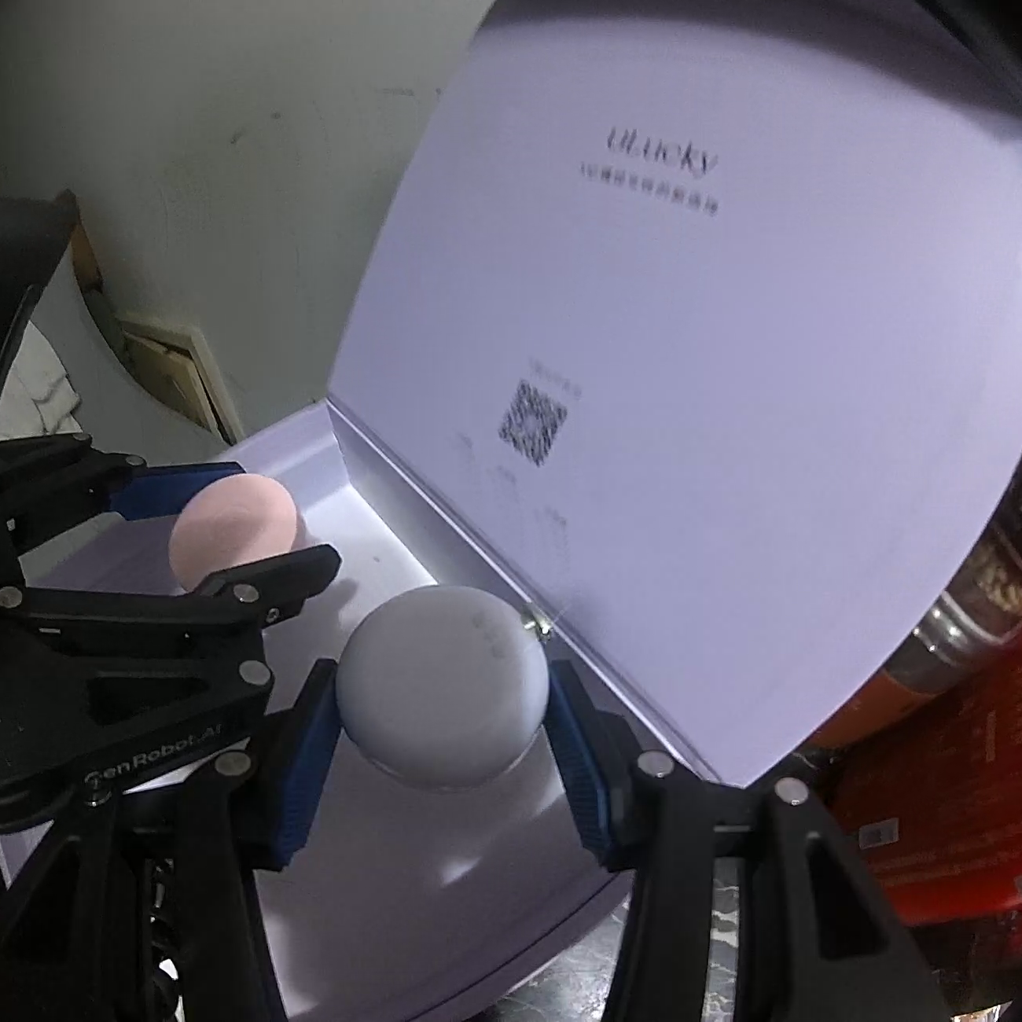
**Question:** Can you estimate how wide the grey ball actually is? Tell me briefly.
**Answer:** Around 1.9 inches, I'd say.

